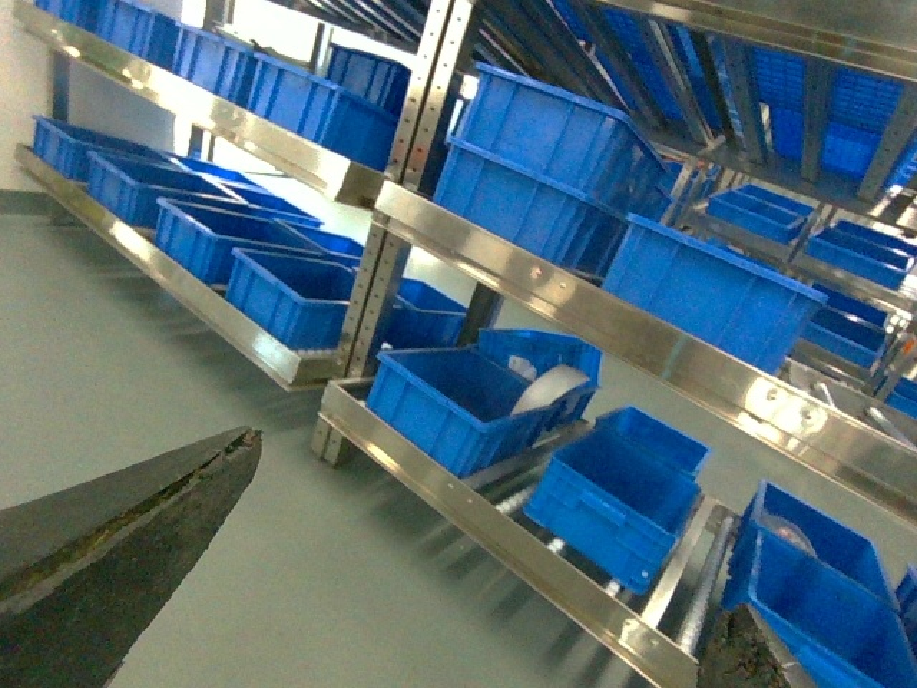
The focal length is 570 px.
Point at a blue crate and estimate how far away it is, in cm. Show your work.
Position in the image: (731, 301)
Edges: (621, 246), (798, 334)
Apparent size = √((798 - 621)² + (334 - 246)²) = 198 px
Real size ≈ 34.9 cm
Distance = focal length × real size / apparent size = 570 × 34.9 / 198 = 100.5 cm
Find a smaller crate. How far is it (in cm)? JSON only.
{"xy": [310, 304], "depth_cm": 157.8}
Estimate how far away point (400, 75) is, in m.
1.671
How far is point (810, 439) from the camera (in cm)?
89.5
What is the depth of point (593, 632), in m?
1.106
